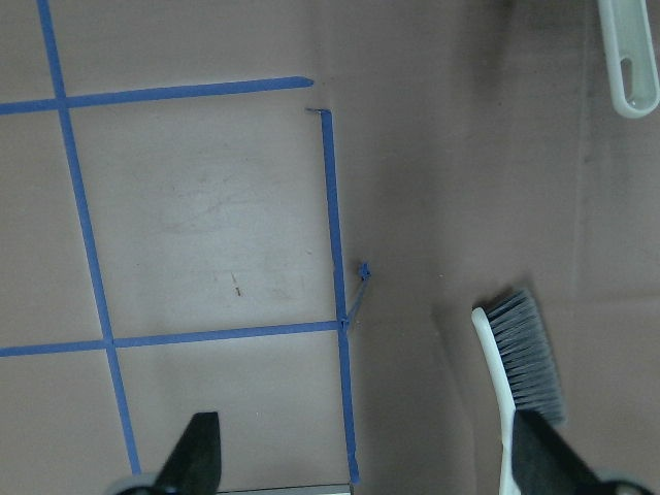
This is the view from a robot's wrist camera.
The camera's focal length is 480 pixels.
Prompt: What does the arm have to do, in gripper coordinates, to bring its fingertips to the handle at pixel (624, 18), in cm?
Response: right 22.3 cm, then up 21.9 cm, then forward 25.5 cm

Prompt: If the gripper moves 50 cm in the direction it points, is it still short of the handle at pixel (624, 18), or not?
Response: no

